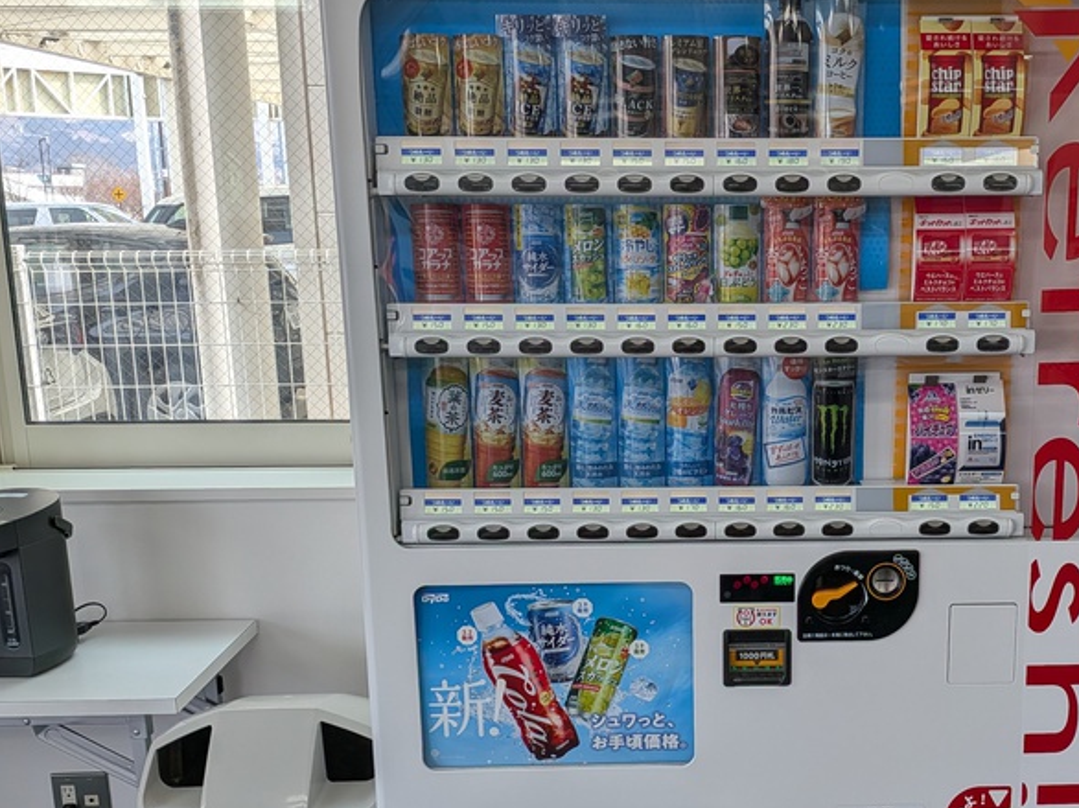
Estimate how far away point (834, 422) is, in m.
1.866
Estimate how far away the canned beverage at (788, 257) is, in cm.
178.9
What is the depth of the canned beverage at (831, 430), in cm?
189.6
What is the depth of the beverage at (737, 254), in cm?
183.8
